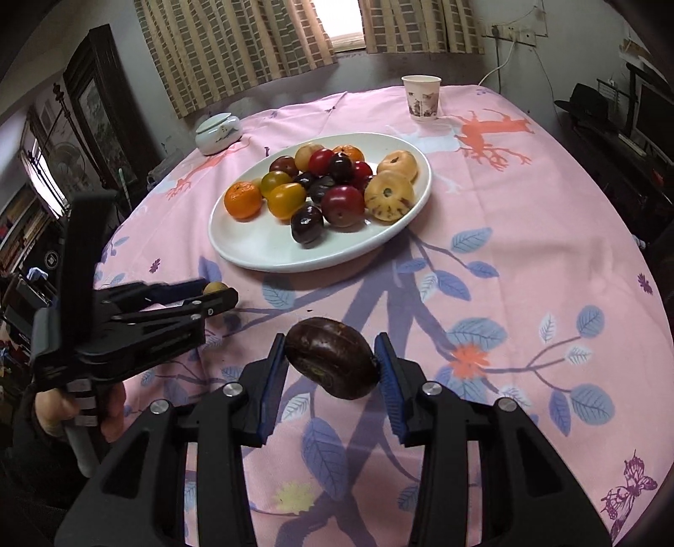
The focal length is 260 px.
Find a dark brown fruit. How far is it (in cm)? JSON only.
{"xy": [331, 363], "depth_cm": 9.7}
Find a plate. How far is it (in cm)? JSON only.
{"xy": [261, 253], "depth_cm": 25.4}
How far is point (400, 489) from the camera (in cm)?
10.6
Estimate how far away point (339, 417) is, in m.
0.146
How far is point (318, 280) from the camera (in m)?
0.221
